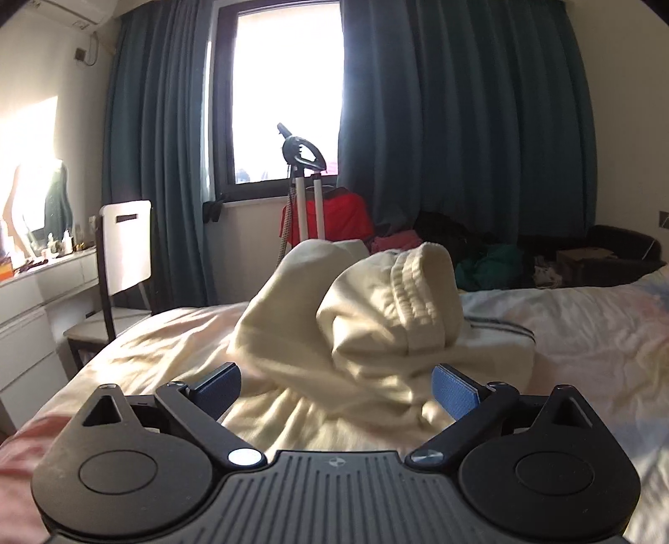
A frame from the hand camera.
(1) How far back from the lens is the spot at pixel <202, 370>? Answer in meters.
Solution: From the viewpoint of this photo, the spot at pixel <202, 370> is 0.39 m away.
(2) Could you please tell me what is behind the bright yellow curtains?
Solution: The curtains are actually dark blue-teal rather than yellow, and there is a window between them.
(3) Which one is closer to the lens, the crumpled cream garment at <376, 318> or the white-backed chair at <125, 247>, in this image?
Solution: Of the crumpled cream garment at <376, 318> and the white-backed chair at <125, 247>, nearest the camera position is the crumpled cream garment.
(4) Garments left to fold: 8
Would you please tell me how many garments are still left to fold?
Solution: 8 garments
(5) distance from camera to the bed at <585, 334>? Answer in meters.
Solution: From the viewpoint of this photo, the bed at <585, 334> is 0.43 m away.
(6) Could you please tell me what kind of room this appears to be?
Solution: It appears to be a bedroom.
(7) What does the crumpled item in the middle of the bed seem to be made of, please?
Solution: Soft fabric
